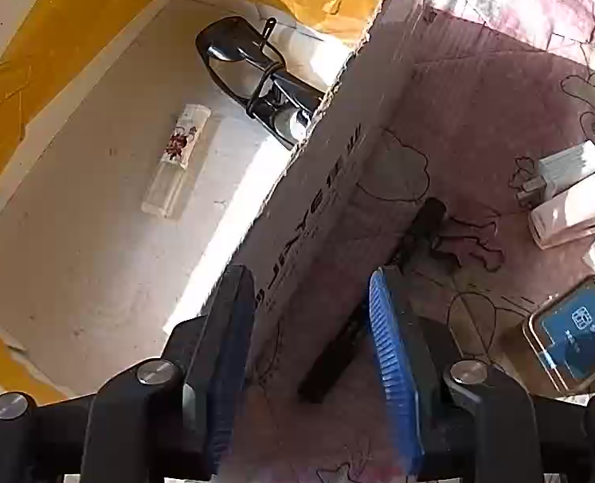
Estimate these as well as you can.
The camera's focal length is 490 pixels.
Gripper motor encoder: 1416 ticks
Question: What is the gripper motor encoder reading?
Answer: The gripper motor encoder reads 1416 ticks.

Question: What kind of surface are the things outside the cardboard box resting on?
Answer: A pinkish cloth with dark line drawings

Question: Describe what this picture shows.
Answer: A gripper with blue-lined jaws is held over a cardboard box containing black-framed glasses and a small clear tube, next to a patterned pinkish cloth with a long black object and several small items on it.

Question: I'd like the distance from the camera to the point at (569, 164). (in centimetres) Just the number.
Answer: 25.7

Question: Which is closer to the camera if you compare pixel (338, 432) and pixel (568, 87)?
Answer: pixel (338, 432)

